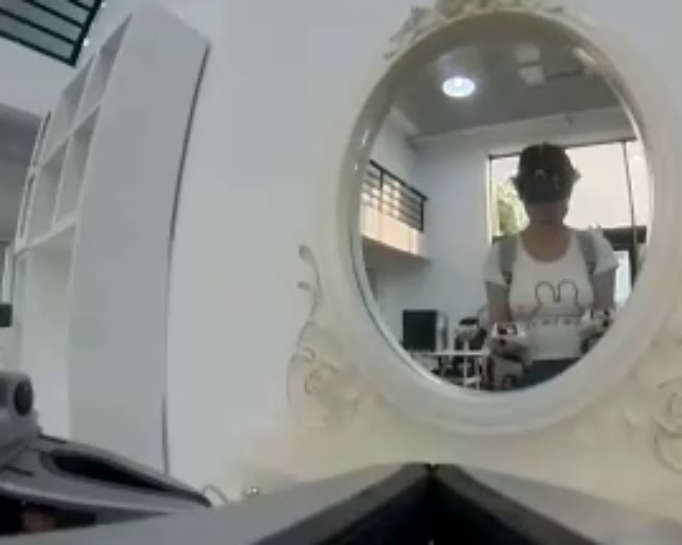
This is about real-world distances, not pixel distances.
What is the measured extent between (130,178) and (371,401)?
0.853 meters

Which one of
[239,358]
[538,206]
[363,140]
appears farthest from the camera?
[239,358]

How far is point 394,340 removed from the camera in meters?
0.591

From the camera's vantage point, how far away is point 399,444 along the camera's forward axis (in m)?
0.526

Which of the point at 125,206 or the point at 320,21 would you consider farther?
the point at 125,206

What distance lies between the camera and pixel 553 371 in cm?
42.9

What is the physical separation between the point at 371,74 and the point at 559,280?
0.475 meters

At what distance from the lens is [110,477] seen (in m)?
0.199

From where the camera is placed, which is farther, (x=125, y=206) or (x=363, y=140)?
(x=125, y=206)

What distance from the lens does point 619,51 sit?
1.264 ft

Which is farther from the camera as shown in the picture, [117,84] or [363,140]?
[117,84]

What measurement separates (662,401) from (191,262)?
1.002 metres

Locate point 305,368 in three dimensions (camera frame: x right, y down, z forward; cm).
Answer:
(-6.1, 15.9, 63.8)

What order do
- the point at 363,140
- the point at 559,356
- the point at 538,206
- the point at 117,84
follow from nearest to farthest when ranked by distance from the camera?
the point at 559,356, the point at 538,206, the point at 363,140, the point at 117,84

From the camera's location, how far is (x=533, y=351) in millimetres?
454

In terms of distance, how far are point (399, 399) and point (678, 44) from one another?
2.095 feet

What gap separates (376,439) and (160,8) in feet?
4.260

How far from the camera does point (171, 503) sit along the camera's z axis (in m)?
0.170

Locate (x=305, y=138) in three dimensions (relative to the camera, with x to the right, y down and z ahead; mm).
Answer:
(-76, -266, 757)

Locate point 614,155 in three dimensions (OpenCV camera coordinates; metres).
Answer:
(0.357, -0.160, 0.413)

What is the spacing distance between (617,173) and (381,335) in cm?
41.6

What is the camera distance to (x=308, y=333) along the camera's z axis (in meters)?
0.652

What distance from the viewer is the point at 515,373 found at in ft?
1.524
